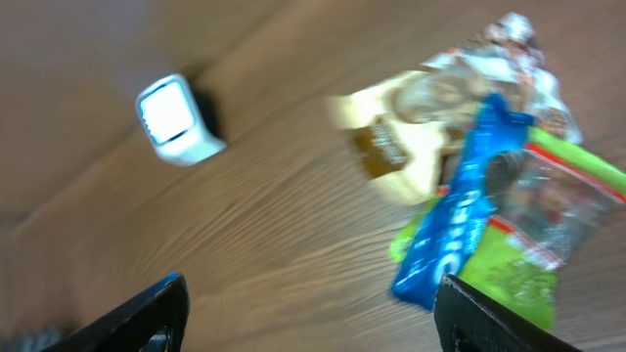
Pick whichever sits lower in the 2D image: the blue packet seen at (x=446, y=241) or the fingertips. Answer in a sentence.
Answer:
The fingertips are lower in the 2D image.
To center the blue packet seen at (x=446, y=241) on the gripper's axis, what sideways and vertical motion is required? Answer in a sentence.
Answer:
The in-plane displacement from the gripper axis to the blue packet seen at (x=446, y=241) amounts to 117 millimetres to the right and 94 millimetres down.
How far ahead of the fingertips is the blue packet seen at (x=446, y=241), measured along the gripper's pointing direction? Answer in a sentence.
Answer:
The fingertips would draw level with the blue packet seen at (x=446, y=241) after a forward move of 153 millimetres.
